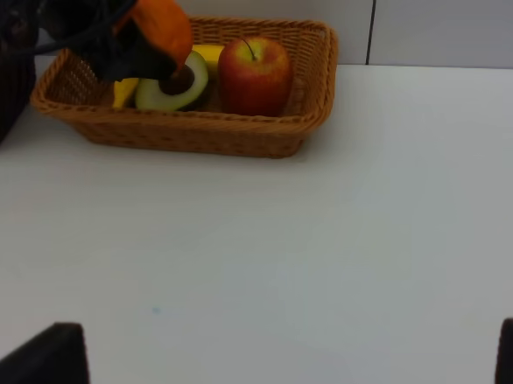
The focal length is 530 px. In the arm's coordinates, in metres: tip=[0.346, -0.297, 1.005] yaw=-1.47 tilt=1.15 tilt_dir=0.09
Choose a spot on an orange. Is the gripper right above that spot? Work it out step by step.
Orange: pixel (165, 31)
Spot straight below the gripper: below the image
Offset right in the image ≈ -0.090 m
Offset up in the image ≈ 0.389 m
Image right, in the arm's axes = (cos(yaw), sin(yaw)) = (cos(-1.47), sin(-1.47)) = (0.101, -0.995)
Image up, in the arm's axes = (-sin(yaw), cos(yaw)) = (0.995, 0.101)
Move = offset right × image right + offset up × image up = -0.090 × (0.101, -0.995) + 0.389 × (0.995, 0.101) = (0.378, 0.129) m
Goal = tip + move = (0.346, -0.297) + (0.378, 0.129) = (0.724, -0.168) m
Length of the move = √(0.378² + 0.129²) = 0.399 m
Lined up (within 0.02 m)? 0.399 ≥ 0.02, so no
